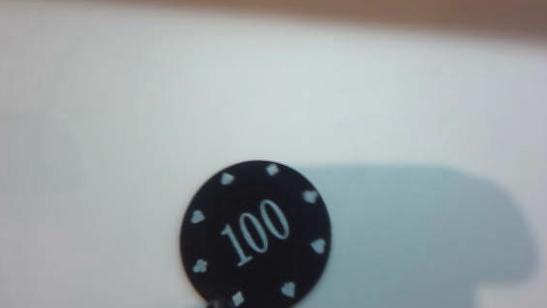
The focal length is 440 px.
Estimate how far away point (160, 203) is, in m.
0.12
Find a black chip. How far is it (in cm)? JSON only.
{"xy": [256, 233], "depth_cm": 11.2}
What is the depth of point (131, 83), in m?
0.14
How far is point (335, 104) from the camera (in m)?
0.12
